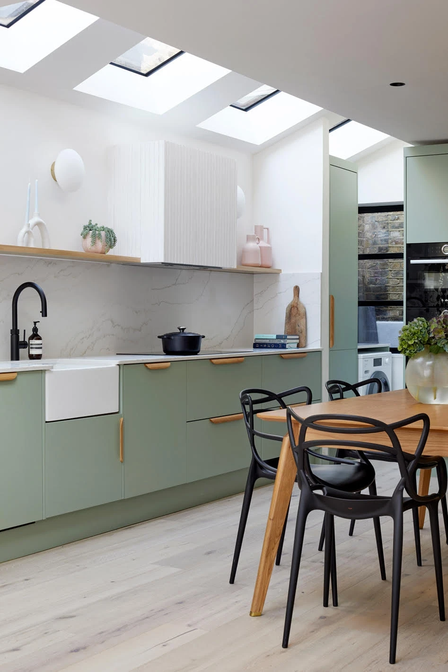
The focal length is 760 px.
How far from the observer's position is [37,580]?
321 cm

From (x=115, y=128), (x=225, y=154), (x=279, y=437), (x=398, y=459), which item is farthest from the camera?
(x=225, y=154)

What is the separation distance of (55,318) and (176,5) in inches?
78.9

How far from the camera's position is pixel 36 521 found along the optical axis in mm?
3611

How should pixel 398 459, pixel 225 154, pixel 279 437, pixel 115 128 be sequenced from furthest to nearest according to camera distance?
pixel 225 154, pixel 115 128, pixel 279 437, pixel 398 459

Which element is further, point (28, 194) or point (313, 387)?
point (313, 387)

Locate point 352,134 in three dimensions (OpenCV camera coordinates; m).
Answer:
(1.14, -1.80, 6.80)

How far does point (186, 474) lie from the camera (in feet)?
14.5

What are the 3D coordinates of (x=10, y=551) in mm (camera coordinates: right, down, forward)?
(-977, 985, 3486)

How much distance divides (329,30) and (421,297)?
2771mm

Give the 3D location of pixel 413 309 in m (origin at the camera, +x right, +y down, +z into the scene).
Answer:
(1.41, -0.20, 5.68)

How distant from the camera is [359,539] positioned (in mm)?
3832

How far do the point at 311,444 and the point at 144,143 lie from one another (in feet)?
8.70

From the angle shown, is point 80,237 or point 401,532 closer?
point 401,532

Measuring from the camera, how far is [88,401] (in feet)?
12.5

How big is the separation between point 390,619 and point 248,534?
1.25 metres

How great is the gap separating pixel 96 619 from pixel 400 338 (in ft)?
5.48

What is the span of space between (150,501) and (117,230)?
1660mm

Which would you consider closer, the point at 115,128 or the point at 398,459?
the point at 398,459

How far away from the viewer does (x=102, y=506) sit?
3.96m

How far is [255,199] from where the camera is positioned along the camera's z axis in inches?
239

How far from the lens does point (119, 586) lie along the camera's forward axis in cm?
313

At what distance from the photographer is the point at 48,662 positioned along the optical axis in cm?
240
